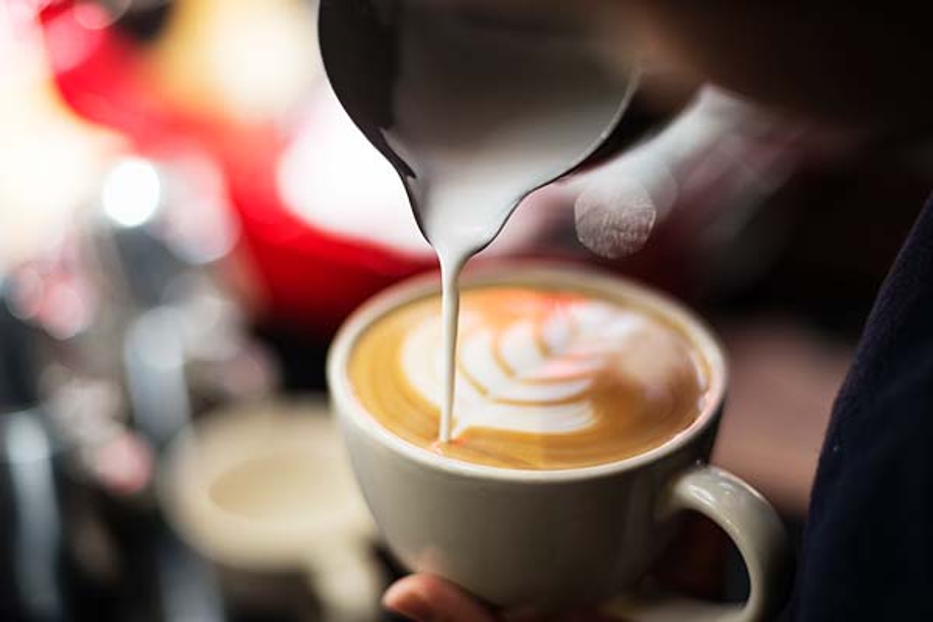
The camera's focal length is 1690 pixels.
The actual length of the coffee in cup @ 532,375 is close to 9 cm.
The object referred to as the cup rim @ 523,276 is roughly 11 cm long.
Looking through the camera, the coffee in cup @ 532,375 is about 43 cm away.
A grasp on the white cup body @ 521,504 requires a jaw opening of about 8 cm.
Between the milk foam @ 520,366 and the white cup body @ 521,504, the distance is 6 cm.
